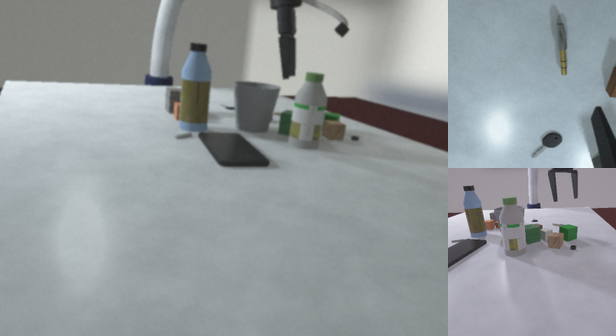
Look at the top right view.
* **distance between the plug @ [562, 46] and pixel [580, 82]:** 0.055 metres
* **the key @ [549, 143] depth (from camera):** 0.279 metres
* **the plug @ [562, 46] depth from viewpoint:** 0.197 metres
